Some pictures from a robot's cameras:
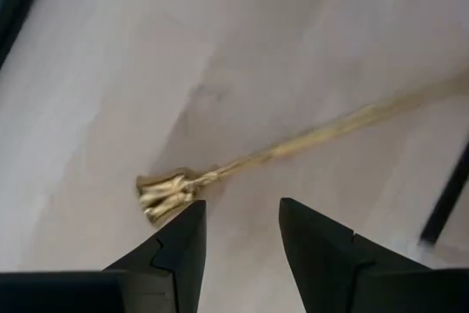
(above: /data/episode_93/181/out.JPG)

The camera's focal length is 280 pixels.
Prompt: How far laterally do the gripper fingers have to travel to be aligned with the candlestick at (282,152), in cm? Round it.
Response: Close to 3 cm right.

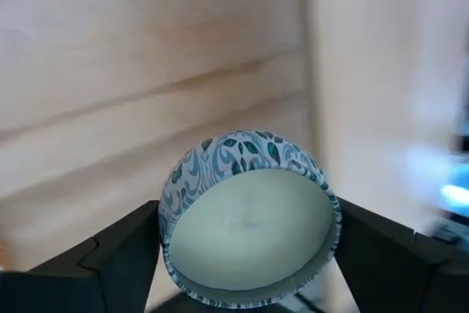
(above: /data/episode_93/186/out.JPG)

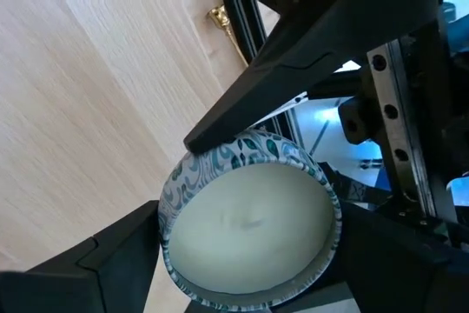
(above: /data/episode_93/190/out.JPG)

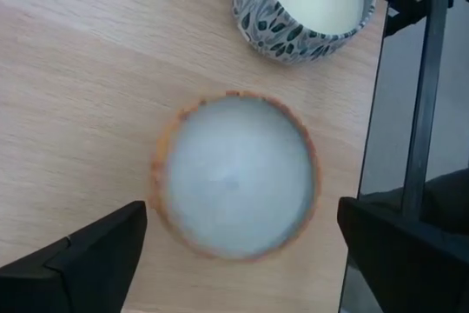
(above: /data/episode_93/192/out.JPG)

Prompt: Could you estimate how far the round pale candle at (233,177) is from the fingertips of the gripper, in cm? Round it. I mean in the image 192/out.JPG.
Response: The fingertips are 2 cm from the round pale candle at (233,177).

